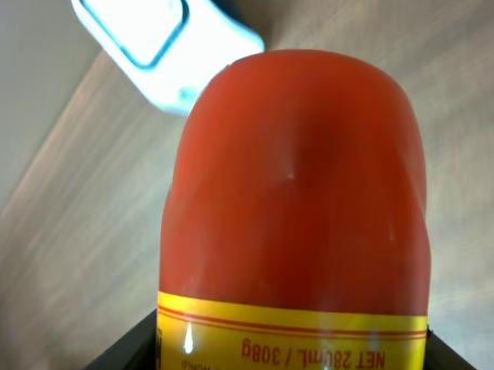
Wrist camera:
Input: Required end-effector translation to the bottle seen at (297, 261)?
[a] right 0.3cm / down 3.4cm / back 2.1cm [b] right 0.3cm / up 3.4cm / back 2.1cm
Output: b
